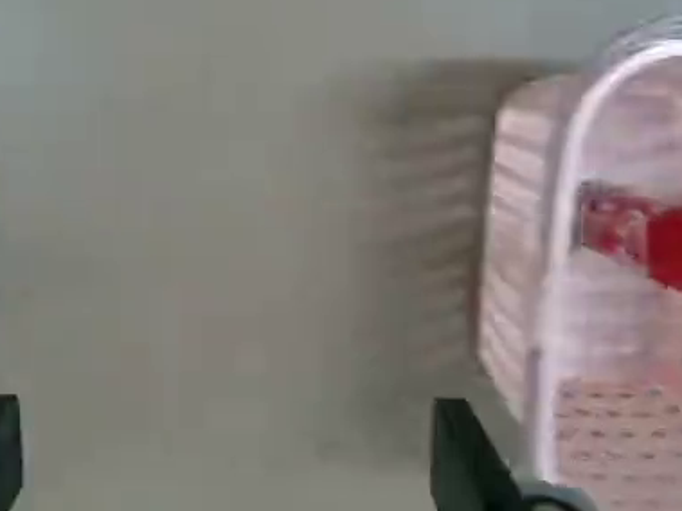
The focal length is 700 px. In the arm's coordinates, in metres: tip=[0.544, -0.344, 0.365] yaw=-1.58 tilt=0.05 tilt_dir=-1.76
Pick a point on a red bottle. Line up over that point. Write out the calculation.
Red bottle: pixel (673, 243)
Going straight down, the gripper lands at: (241, 182)
Offset right in the picture ~ 0.248 m
Offset up in the picture ~ -0.019 m
Picture right, in the arm's axes = (cos(yaw), sin(yaw)) = (cos(-1.58), sin(-1.58)) = (-0.009, -1.000)
Picture up, in the arm's axes = (-sin(yaw), cos(yaw)) = (1.000, -0.009)
Move = offset right * picture right + offset up * picture up = 0.248 * (-0.009, -1.000) + (-0.019) * (1.000, -0.009) = (-0.021, -0.248) m
New position = tip + move = (0.544, -0.344) + (-0.021, -0.248) = (0.523, -0.592) m
Length of the move = sqrt((-0.021)**2 + (-0.248)**2) = 0.249 m
Already lined up (within 0.02 m)? 0.249 >= 0.02, so no
